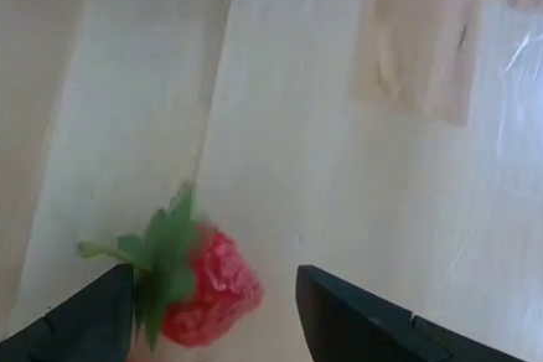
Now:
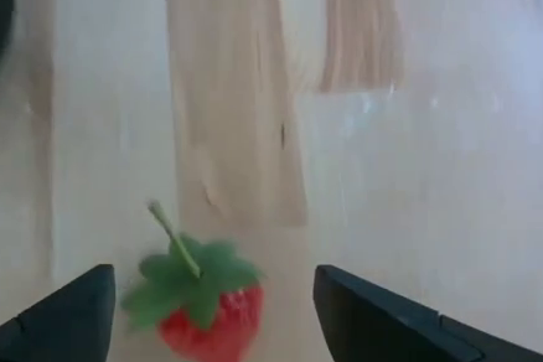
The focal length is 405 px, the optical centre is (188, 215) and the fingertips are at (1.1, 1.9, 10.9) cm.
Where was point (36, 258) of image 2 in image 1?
[196, 90]
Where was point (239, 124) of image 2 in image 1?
[425, 11]
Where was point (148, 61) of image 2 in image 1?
out of view
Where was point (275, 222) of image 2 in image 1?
[436, 118]
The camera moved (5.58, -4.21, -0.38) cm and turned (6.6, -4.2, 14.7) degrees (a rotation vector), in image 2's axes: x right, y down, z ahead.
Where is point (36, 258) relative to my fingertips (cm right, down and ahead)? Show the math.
Match in image 1: (196, 90)
Lens distortion: small
Without the rotation = (196, 90) rotated by (-6.6, 4.2, -14.7) degrees = (200, 137)
Parallax in x = 200 - 36 = 164 px
Pixels from centre = 200 - 188 = 12 px
Depth = (focal length * move right - pixels from centre * move ahead) / parallax = (405 * 5.58 - 12 * (-0.38)) / 164 = (2259.9 - (-4.56)) / 164 = 2264.46 / 164 = 13.8 cm
Right of the camera = (x - centre x) * depth / focal length = (36 - 188) * 13.8 / 405 = -5.2 cm
Down from the camera = (y - centre y) * depth / focal length = (258 - 215) * 13.8 / 405 = 1.5 cm
Offset = (right, down, depth) - fingertips = (-5.2, 1.5, 13.8) - (1.1, 1.9, 10.9) = (-6.3, -0.4, 2.9) cm
If I closed now, would that point be between the fingertips? no
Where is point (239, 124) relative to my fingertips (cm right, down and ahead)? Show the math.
Match in image 1: (425, 11)
Lens distortion: small
Without the rotation = (425, 11) rotated by (-6.6, 4.2, -14.7) degrees = (397, 4)
Parallax in x = 397 - 239 = 158 px
Pixels from centre = 397 - 188 = 209 px
Depth = (focal length * move right - pixels from centre * move ahead) / parallax = (405 * 5.58 - 209 * (-0.38)) / 158 = (2259.9 - (-79.42)) / 158 = 2339.32 / 158 = 14.8 cm
Right of the camera = (x - centre x) * depth / focal length = (239 - 188) * 14.8 / 405 = 1.9 cm
Down from the camera = (y - centre y) * depth / focal length = (124 - 215) * 14.8 / 405 = -3.3 cm
Offset = (right, down, depth) - fingertips = (1.9, -3.3, 14.8) - (1.1, 1.9, 10.9) = (0.8, -5.2, 3.9) cm
If I closed now, would that point be between the fingertips? no
